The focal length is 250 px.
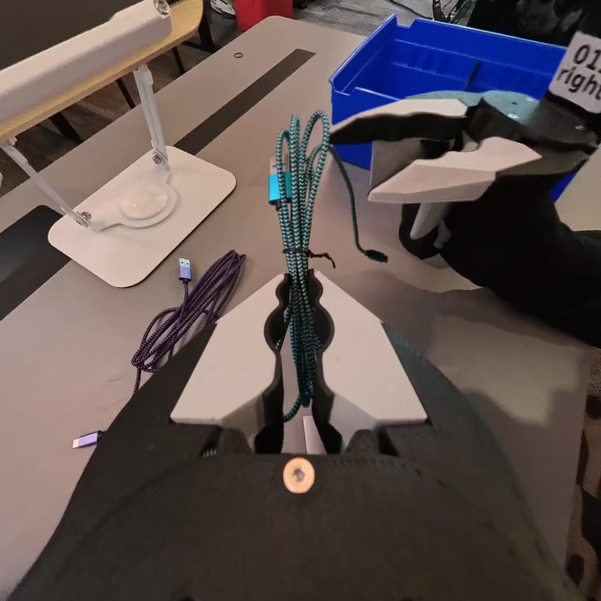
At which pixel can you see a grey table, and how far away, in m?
(97, 341), 0.277 m

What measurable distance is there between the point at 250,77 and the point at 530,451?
0.71m

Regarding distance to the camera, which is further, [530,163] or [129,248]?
[129,248]

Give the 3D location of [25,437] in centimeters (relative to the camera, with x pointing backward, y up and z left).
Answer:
(-23.8, -12.9, 25.9)

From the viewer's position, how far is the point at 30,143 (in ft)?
4.97

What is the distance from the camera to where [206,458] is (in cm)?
5.2

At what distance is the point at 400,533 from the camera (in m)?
0.04

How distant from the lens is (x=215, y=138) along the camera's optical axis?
422mm

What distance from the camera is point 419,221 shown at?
163 millimetres

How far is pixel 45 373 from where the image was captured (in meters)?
0.26

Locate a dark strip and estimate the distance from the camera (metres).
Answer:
[247,97], 0.471 metres

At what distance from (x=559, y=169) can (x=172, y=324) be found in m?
0.33

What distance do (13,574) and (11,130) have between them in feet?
1.12

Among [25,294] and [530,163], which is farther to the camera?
[25,294]

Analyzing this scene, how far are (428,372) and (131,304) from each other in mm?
323

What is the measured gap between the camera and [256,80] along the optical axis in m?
0.50

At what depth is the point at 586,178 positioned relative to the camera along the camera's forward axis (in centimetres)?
36.8

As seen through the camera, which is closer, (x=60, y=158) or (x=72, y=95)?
(x=72, y=95)

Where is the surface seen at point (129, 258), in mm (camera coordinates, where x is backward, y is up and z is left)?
(-318, 53, 215)
